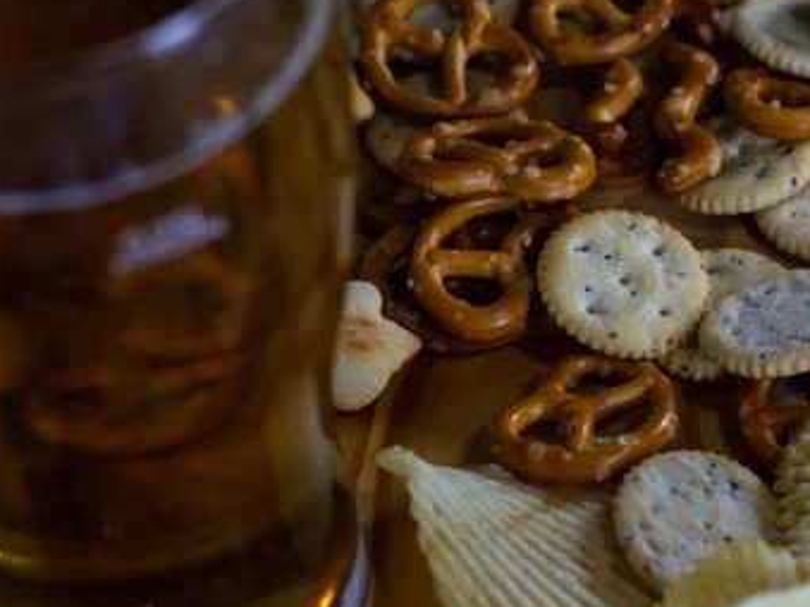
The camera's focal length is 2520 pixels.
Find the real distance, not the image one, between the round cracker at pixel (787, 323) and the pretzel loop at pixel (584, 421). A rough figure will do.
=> 37 mm
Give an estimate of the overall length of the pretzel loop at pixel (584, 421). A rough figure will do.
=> 30 mm
